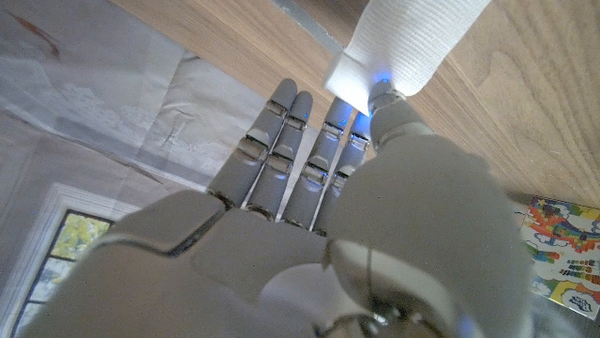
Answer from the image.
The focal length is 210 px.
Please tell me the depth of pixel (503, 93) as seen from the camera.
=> ~16.0 cm
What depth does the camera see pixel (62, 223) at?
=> ~31.1 cm
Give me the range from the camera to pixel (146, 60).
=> ~32.9 cm
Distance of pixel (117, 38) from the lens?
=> ~30.9 cm
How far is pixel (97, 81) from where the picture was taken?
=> ~30.4 cm
